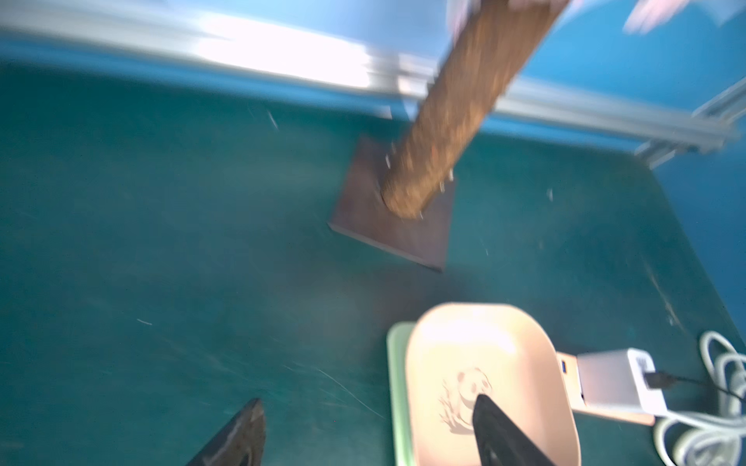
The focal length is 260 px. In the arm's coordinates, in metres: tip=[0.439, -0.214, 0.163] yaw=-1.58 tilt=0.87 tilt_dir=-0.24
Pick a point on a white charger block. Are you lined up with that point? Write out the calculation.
White charger block: at (615, 389)
Where the gripper would land if it went straight down: (322, 378)
Gap right in the picture ≈ 0.257 m
Gap up in the picture ≈ -0.010 m
Picture right, in the arm's axes = (cos(yaw), sin(yaw)) = (cos(-1.58), sin(-1.58)) = (-0.009, -1.000)
Picture up, in the arm's axes = (-sin(yaw), cos(yaw)) = (1.000, -0.009)
Move = gap right * picture right + gap up * picture up = 0.257 * (-0.009, -1.000) + (-0.010) * (1.000, -0.009) = (-0.012, -0.257) m
Goal = tip + move = (0.439, -0.214) + (-0.012, -0.257) = (0.427, -0.471) m
Distance to move = sqrt((-0.012)^2 + (-0.257)^2) = 0.257 m
Lined up (within 0.02 m)? 0.257 >= 0.02, so no
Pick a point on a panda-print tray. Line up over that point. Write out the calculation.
Panda-print tray: at (478, 348)
Where the gripper would land if it went straight down: (322, 378)
Gap right in the picture ≈ 0.143 m
Gap up in the picture ≈ 0.023 m
Picture right, in the arm's axes = (cos(yaw), sin(yaw)) = (cos(-1.58), sin(-1.58)) = (-0.009, -1.000)
Picture up, in the arm's axes = (-sin(yaw), cos(yaw)) = (1.000, -0.009)
Move = gap right * picture right + gap up * picture up = 0.143 * (-0.009, -1.000) + 0.023 * (1.000, -0.009) = (0.022, -0.143) m
Goal = tip + move = (0.439, -0.214) + (0.022, -0.143) = (0.461, -0.357) m
Distance to move = sqrt(0.022^2 + (-0.143)^2) = 0.145 m
Lined up before moving (within 0.02 m)? 0.145 >= 0.02, so no
